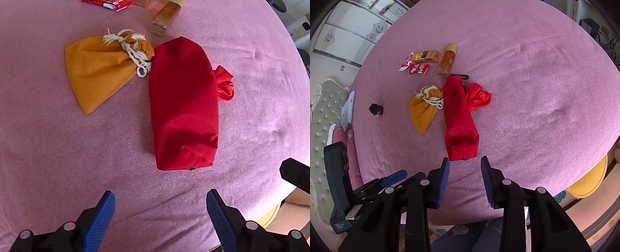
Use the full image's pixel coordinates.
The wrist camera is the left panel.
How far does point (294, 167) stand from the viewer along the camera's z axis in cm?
9.3

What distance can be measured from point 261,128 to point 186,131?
6.81 inches

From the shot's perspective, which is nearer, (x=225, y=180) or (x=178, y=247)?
(x=178, y=247)

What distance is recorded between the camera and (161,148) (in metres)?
0.210

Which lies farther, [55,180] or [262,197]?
[262,197]

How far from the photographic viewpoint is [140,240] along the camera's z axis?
0.199 m

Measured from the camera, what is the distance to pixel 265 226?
0.515 meters

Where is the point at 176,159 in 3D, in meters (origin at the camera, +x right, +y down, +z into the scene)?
(0.026, 0.040, 0.198)

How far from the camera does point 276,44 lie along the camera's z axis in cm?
34.2

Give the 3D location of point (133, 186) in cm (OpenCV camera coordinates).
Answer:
(-3.0, 8.2, 21.8)

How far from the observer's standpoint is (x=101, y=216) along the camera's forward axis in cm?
8.5

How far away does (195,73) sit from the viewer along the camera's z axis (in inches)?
8.52

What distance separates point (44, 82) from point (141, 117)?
6.76 inches

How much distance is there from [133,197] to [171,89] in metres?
0.158

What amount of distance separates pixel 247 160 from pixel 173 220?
0.528ft

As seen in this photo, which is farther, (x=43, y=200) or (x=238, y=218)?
(x=43, y=200)

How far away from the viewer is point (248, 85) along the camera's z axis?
0.285 meters
